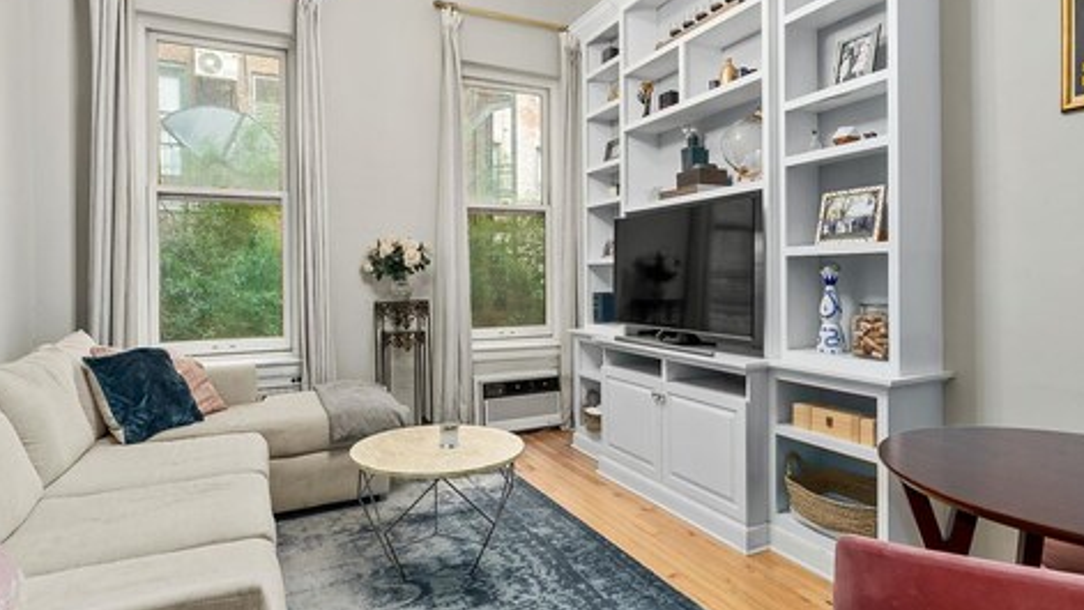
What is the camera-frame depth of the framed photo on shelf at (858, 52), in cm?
262.5
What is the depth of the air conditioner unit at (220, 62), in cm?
395.1
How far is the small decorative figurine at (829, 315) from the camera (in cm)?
268.6
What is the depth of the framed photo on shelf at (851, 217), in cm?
260.2
